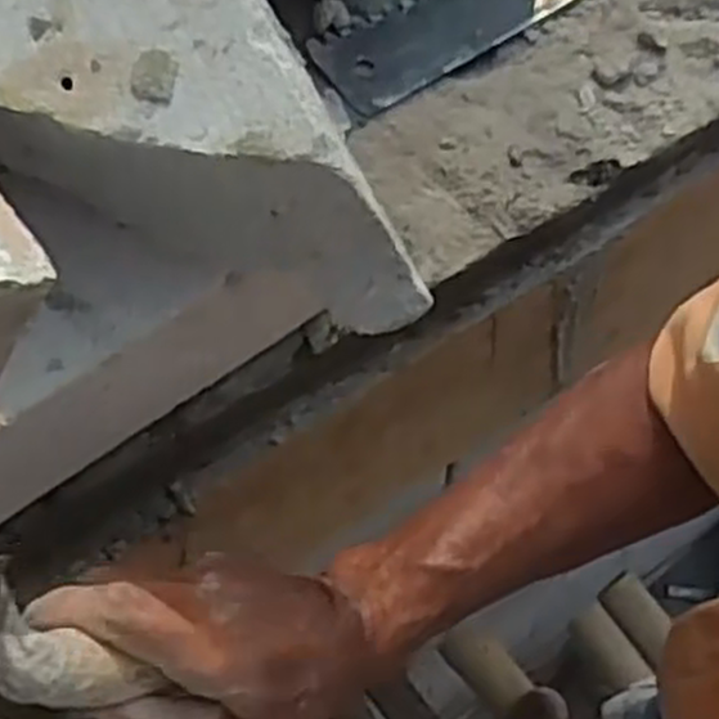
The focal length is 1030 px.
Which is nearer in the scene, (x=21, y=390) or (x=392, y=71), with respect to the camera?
(x=21, y=390)

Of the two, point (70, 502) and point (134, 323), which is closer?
point (134, 323)

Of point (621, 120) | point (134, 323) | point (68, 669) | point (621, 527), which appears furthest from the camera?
point (621, 120)

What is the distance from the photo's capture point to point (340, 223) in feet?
1.15

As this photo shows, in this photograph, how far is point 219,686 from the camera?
397mm

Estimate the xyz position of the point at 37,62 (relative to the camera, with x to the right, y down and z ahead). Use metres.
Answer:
(-0.108, -0.101, 0.359)

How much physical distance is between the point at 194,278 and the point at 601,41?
306mm

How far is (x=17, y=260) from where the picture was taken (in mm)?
322

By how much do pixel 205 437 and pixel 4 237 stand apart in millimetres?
201

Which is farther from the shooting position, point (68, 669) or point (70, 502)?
point (70, 502)

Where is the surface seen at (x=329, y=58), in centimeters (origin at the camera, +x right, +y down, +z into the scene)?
(-1.5, -16.8, 57.8)

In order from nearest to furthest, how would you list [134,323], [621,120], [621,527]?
[134,323]
[621,527]
[621,120]

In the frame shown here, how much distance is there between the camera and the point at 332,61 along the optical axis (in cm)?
57.8

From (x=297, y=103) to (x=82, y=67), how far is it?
3.03 inches

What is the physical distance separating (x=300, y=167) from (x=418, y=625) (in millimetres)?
213

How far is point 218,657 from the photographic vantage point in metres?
0.40

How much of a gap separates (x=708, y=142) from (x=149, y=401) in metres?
0.35

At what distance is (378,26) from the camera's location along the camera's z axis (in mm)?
592

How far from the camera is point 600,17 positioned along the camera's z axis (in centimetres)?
59.4

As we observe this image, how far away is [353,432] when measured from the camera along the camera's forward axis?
1.898 ft

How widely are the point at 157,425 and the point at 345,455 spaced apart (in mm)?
145

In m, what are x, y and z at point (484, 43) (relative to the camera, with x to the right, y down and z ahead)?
(0.072, -0.181, 0.584)

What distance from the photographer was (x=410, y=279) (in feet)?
1.19
